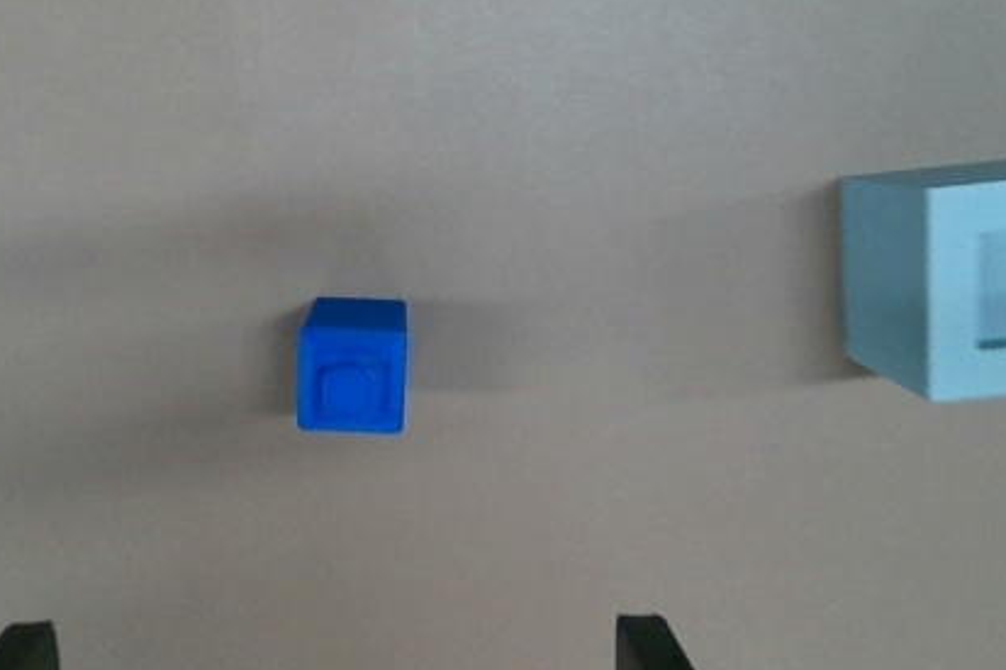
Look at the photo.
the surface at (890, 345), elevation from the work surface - 0.046 metres
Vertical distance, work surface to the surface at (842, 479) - 0.000 metres
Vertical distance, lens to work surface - 0.453 metres
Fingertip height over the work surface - 0.311 metres
